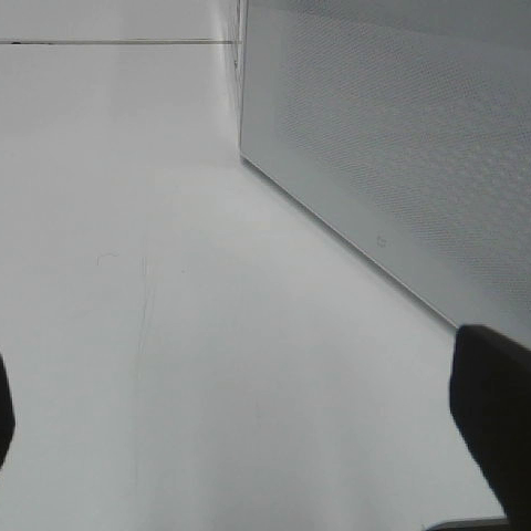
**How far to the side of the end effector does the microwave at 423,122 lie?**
right by 12.8cm

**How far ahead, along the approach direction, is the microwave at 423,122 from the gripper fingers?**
approx. 25.9cm

